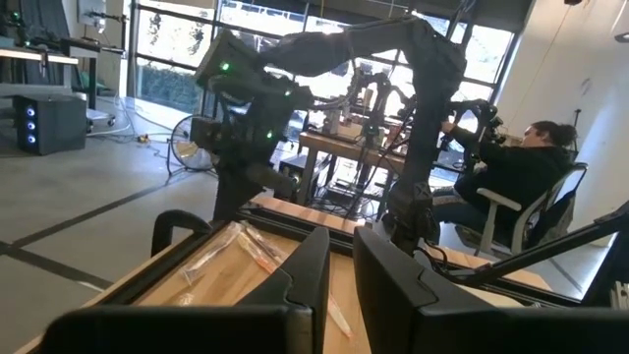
<question>Distance of point <284, 103> from the lens? No need to be exact. Reply in plain English.</question>
<answer>Roughly 0.4 meters.</answer>
<question>Distance of point <511, 104> from the lens? No need to be exact. Reply in plain English.</question>
<answer>Roughly 4.0 meters.</answer>
<question>Distance of point <139, 223> from the lens? No need to be exact. Reply in plain English.</question>
<answer>Roughly 2.2 meters.</answer>
